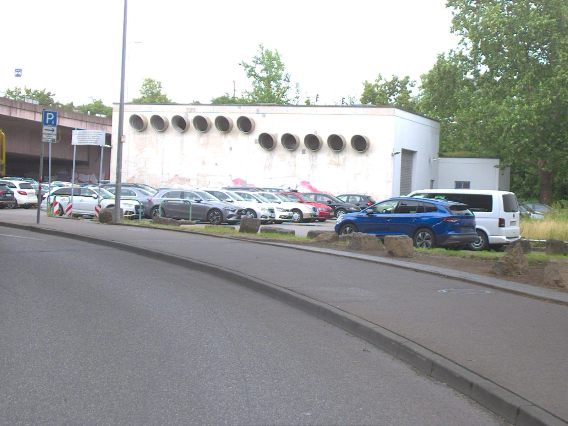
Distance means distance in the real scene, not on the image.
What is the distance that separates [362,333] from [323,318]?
4.62ft

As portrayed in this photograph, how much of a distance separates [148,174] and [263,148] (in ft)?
26.7

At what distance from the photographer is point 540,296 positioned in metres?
15.3

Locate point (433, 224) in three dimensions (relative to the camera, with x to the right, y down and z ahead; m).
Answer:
(4.45, 0.33, 35.99)

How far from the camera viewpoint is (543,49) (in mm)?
78811

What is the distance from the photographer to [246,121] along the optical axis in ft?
253

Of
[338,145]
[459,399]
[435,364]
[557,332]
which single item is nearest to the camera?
[459,399]

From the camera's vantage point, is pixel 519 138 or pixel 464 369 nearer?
pixel 464 369

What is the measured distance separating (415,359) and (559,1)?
235 ft

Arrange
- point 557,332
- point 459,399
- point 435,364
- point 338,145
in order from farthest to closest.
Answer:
point 338,145
point 557,332
point 435,364
point 459,399

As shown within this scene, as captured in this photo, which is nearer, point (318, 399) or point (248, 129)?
point (318, 399)

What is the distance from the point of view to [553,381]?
8.61 meters

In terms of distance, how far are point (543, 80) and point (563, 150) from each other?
4696 mm

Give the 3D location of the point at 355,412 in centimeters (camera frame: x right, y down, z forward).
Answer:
(48, 133, 818)

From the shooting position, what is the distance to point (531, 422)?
751cm

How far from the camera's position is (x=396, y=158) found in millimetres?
73452

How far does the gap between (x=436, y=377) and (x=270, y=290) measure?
7.03 m

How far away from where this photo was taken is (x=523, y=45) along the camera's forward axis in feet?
258

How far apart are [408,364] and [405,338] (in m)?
0.65

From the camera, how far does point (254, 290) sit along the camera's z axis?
16.8 meters

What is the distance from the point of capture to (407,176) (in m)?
74.2

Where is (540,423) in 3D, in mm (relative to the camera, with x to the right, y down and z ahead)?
(1566, 1274, 7395)
